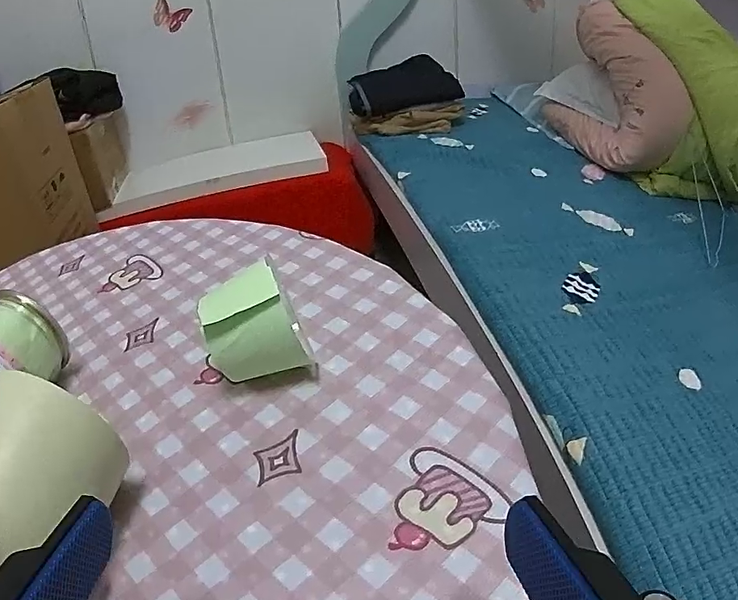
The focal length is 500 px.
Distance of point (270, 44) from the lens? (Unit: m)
1.446

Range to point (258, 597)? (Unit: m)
0.169

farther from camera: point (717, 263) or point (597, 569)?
point (717, 263)

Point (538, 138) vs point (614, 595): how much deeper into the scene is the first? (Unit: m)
1.329

